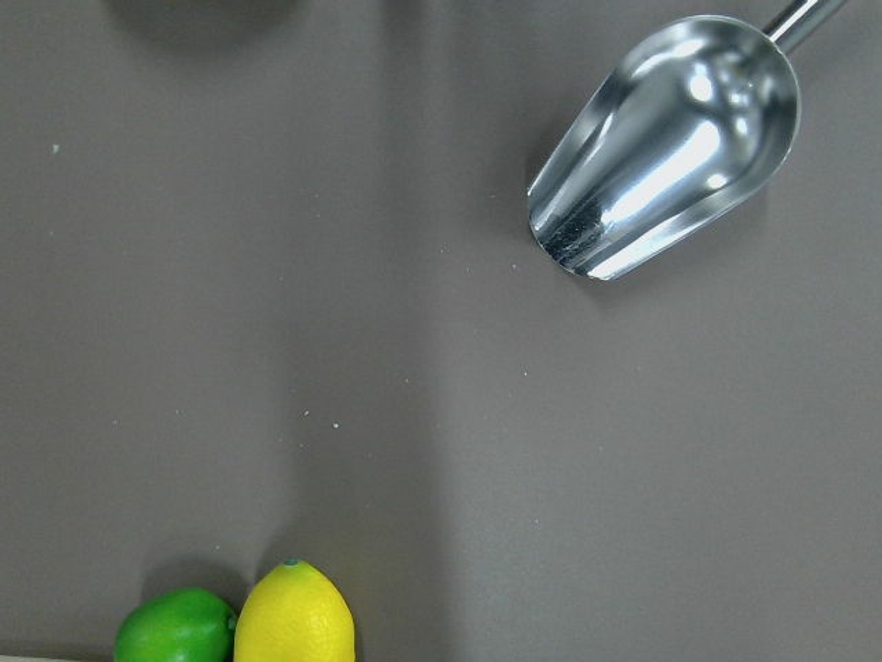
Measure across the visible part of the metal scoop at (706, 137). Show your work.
Actual size ≈ 9.8 cm
Edge pixels: (625, 56), (759, 190)
Size in the image = sqrt((759 - 625)^2 + (190 - 56)^2) = 190 px
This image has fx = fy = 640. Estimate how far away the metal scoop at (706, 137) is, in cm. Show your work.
Distance = focal length * actual size / size in the image = 640 * 9.8 / 190 = 33.0 cm
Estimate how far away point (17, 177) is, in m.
0.400
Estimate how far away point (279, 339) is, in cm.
38.6
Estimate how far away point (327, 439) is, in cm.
38.4
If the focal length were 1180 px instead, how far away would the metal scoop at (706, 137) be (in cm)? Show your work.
Distance = focal length * actual size / size in the image = 1180 * 9.8 / 190 = 60.9 cm
